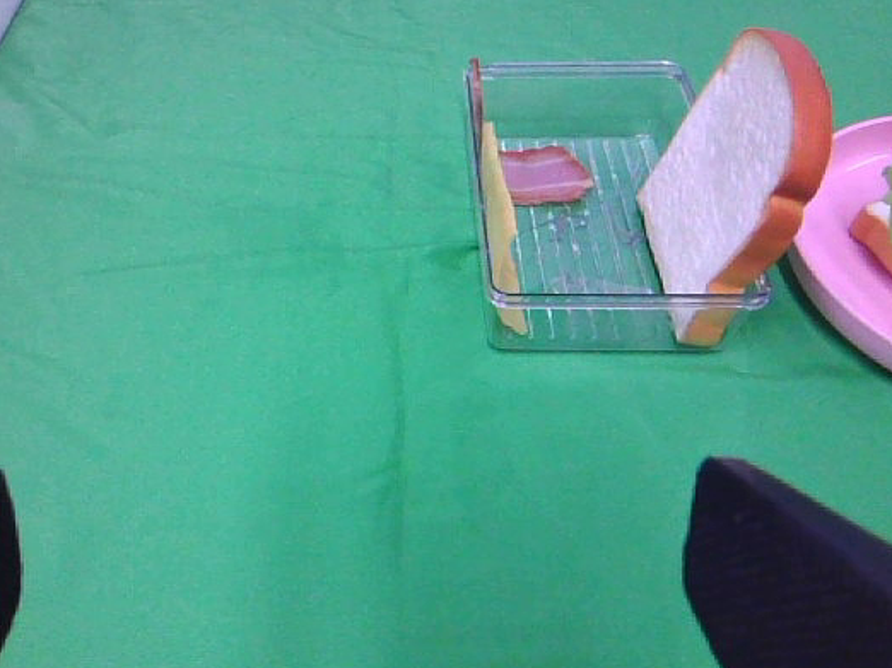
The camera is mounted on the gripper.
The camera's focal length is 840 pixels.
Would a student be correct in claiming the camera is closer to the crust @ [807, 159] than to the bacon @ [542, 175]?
Yes
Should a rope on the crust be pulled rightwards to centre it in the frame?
No
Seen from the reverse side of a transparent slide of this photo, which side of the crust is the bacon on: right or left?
Right
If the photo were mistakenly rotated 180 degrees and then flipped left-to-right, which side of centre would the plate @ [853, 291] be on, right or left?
Right
